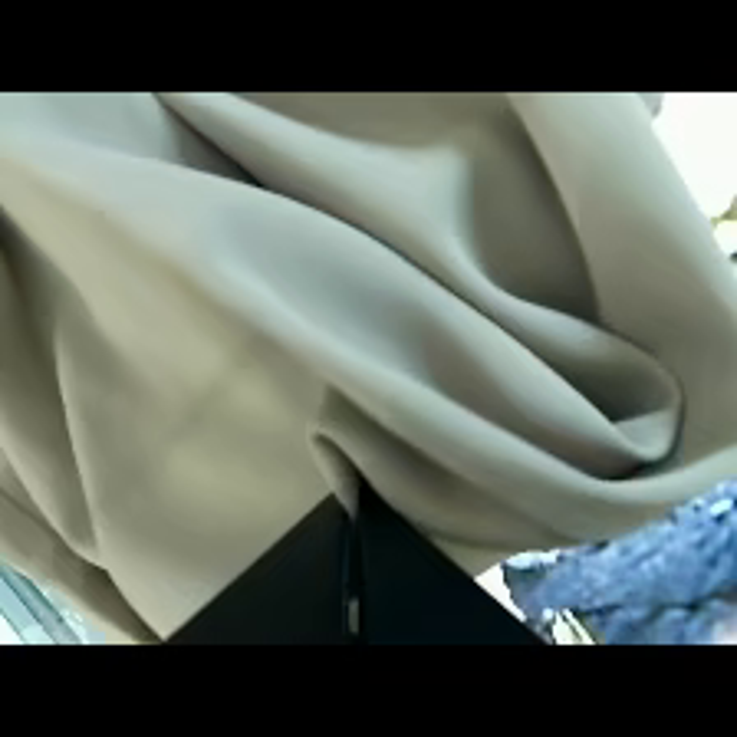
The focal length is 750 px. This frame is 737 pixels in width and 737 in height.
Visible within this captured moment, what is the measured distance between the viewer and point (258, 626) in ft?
0.34

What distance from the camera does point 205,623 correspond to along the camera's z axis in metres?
0.10

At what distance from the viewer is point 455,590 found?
0.12m

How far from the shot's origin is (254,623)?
0.10 m
